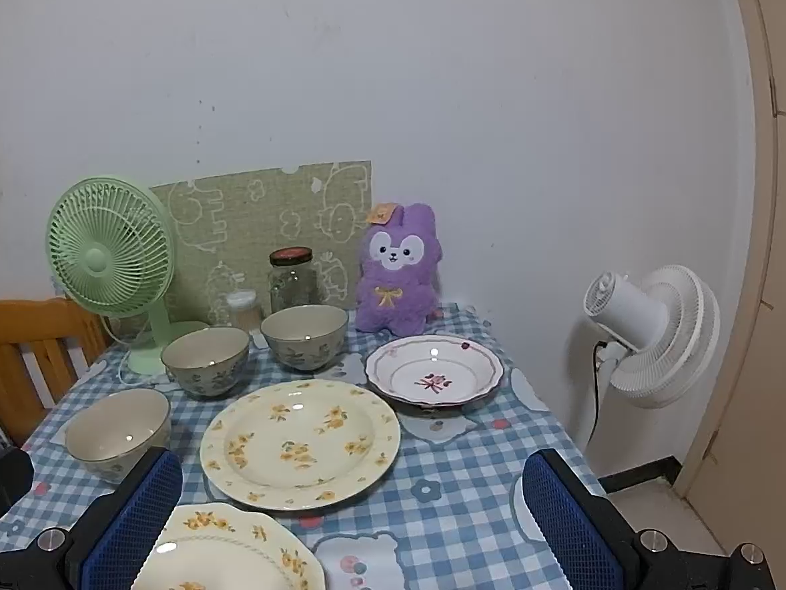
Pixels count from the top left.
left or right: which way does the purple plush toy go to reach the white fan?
right
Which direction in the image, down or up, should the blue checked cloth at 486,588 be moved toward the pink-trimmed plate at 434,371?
up
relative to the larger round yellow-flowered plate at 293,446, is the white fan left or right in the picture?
right
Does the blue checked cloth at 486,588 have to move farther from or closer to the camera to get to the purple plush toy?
farther
